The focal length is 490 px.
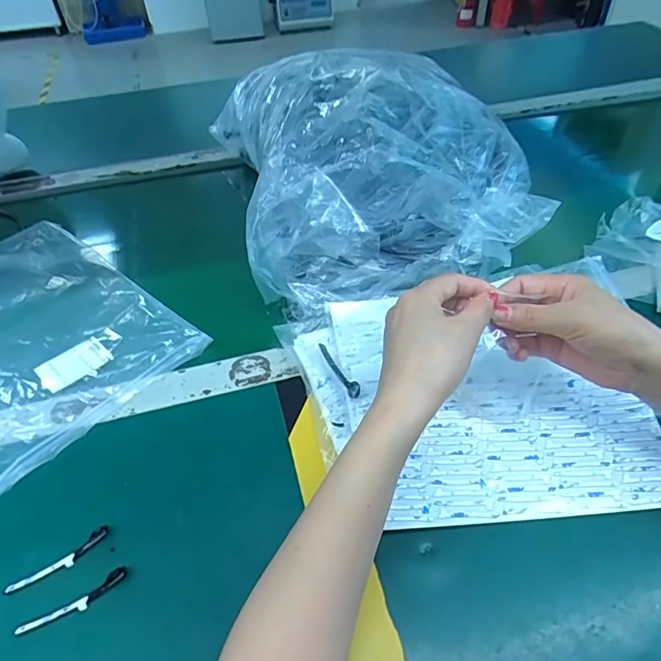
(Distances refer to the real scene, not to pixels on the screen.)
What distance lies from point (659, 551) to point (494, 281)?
11.72 inches

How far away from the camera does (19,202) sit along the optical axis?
0.72 meters

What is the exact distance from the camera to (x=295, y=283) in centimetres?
49.5

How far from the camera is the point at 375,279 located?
511mm

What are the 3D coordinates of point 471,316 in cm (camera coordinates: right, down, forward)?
(9.2, -0.9, 32.2)

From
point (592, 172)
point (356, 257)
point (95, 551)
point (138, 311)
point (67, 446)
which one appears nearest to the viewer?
point (95, 551)

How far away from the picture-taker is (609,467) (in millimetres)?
387

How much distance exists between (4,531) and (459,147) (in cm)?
52.4

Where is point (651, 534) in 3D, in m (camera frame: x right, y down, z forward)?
(0.237, 0.151, 0.362)

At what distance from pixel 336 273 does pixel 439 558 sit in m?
0.28

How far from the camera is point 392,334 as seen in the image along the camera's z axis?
1.050 feet

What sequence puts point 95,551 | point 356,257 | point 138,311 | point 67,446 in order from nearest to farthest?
point 95,551 → point 67,446 → point 356,257 → point 138,311

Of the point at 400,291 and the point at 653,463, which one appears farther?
the point at 400,291

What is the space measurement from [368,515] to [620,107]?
3.116ft

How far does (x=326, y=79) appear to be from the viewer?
1.715ft

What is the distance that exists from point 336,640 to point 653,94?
102.7cm

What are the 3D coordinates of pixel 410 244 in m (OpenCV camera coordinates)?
(0.081, -0.088, 0.502)

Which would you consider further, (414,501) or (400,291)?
(400,291)

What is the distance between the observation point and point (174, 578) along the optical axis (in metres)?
0.35

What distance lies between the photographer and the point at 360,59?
1.817ft

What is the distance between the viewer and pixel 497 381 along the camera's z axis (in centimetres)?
43.9

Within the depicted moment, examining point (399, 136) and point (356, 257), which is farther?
point (356, 257)

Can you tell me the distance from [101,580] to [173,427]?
0.13 metres
